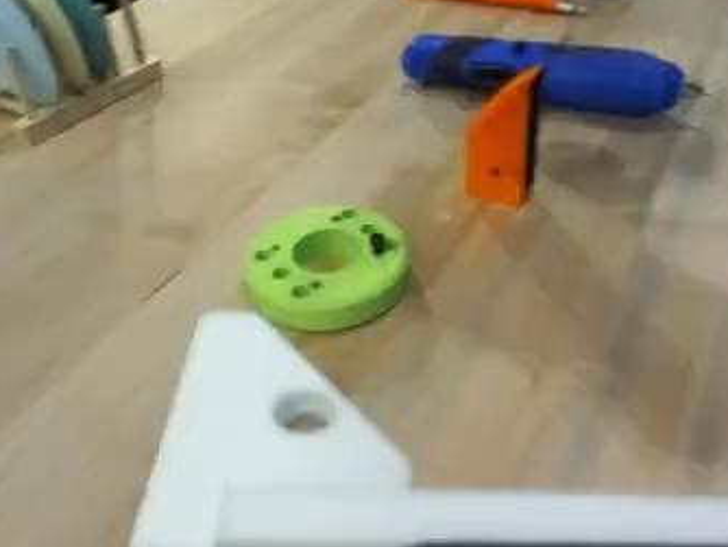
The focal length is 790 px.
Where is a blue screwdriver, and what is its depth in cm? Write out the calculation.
Location: (609, 79)
Edges: (545, 102), (551, 42)
Span in the image = √((551 − 545)² + (102 − 42)²) = 60 px
True span ≈ 4.4 cm
Distance from the camera = focal length × true span / span in the image = 790 × 4.4 / 60 = 57.9 cm
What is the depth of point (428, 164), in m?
0.54
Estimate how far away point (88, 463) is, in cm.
35.0
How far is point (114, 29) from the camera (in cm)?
72.1
